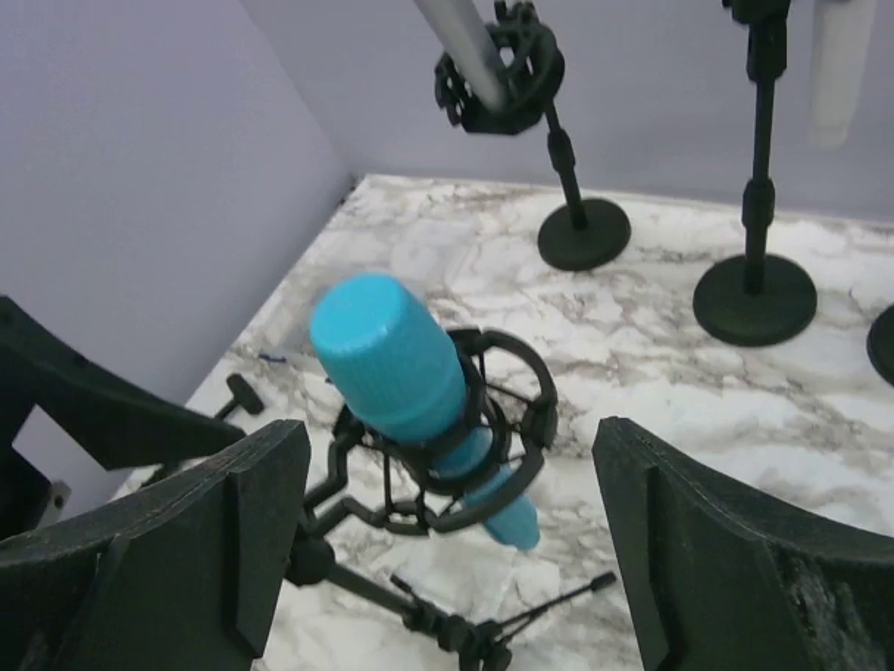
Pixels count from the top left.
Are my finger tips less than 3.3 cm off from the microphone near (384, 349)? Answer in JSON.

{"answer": false}

